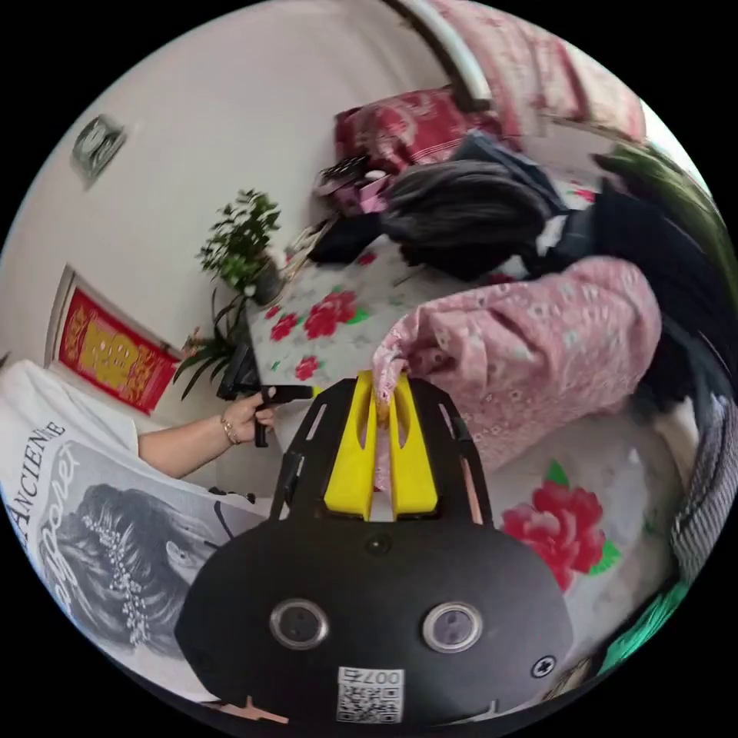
Between point (524,269) and point (337,297), what's the distance? I need it in cm. Reply in plain English.
It comes to 65.1 cm.
How far does the camera sit from point (415,474)? I need it in cm. Reply in plain English.
It's 6.6 cm away.
distance camera point (287,252)
I need it in cm. Reply in plain English.
126.6 cm from the camera.
Between point (375,284) and point (415,474), how far is it? I need it in cm. Reply in plain English.
About 74.9 cm, straight-line.
closer one? point (524,269) / point (242,282)
Reply in plain English.
The closer one is point (524,269).
For the log: distance between point (423,281) and point (242,282)? I need it in cm. Reply in plain English.
Somewhere around 67.9 cm.
I'd like the distance from the camera to point (423,281). I need it in cm. Reply in plain English.
The depth is 64.1 cm.
